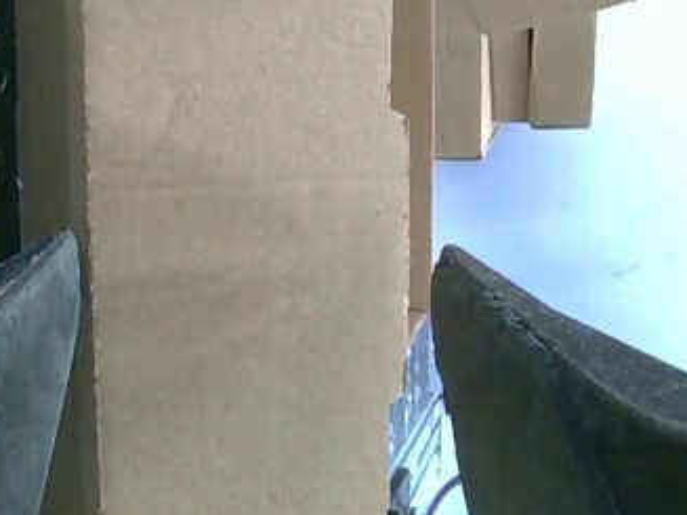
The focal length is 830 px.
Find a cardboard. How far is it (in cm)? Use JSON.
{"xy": [213, 135], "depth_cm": 15.9}
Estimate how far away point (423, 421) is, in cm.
79.4
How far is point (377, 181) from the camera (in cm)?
17.4
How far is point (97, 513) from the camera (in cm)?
15.6
